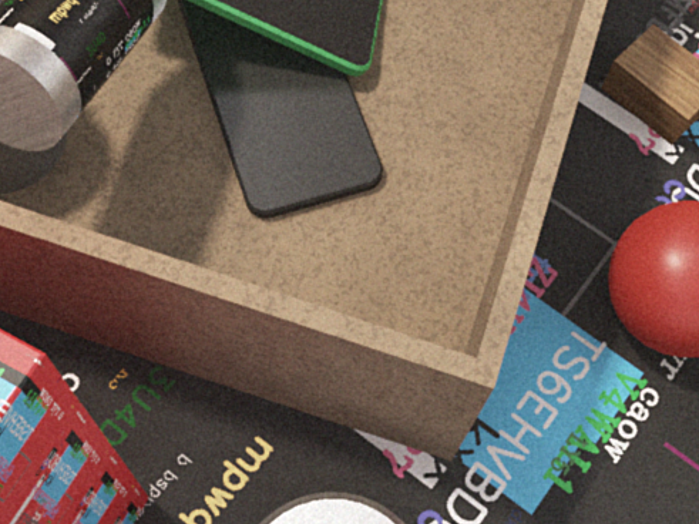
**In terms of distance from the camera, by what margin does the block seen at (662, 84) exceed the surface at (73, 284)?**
0.113 m

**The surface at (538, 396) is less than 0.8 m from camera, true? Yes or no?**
yes

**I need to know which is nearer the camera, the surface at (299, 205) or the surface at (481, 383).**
the surface at (481, 383)

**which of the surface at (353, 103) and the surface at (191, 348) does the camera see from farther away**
the surface at (353, 103)

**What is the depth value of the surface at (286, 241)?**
0.525 m

